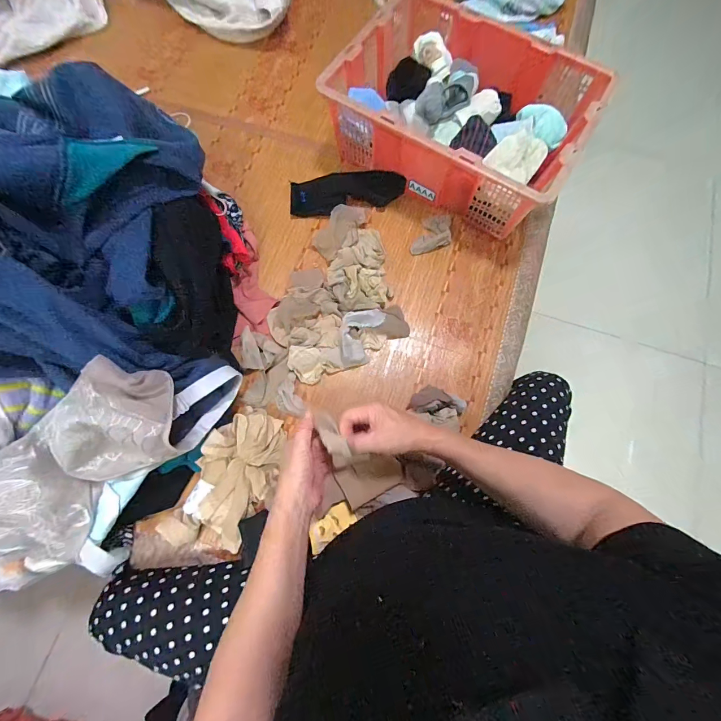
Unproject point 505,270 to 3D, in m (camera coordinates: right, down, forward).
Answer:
(0.297, -0.184, 0.684)

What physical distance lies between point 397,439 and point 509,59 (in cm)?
78.4

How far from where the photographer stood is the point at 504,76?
69.5 cm

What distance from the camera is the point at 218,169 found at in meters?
0.732

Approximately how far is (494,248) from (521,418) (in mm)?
358

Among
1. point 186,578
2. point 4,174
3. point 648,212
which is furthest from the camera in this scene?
point 648,212

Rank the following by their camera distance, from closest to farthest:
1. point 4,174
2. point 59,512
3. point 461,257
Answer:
point 4,174
point 59,512
point 461,257

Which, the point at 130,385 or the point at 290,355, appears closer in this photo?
the point at 130,385

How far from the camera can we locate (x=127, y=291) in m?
0.476

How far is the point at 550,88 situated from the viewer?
26.06 inches

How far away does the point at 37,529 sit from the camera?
1.436 feet

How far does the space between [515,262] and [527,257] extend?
2.7 cm

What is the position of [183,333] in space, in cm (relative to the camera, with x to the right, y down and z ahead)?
(-27.2, -4.1, 51.6)

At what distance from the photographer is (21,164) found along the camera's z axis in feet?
1.297

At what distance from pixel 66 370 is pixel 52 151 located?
0.898 ft

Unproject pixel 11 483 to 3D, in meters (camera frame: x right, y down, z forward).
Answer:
(-0.438, 0.155, 0.420)

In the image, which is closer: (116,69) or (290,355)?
(290,355)

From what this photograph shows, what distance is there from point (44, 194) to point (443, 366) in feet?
2.066

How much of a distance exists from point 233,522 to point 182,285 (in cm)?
37.7

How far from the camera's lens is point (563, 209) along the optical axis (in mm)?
1635

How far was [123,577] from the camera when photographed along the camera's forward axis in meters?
0.497

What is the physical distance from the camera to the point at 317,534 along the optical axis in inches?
19.80

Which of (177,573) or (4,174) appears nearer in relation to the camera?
(4,174)
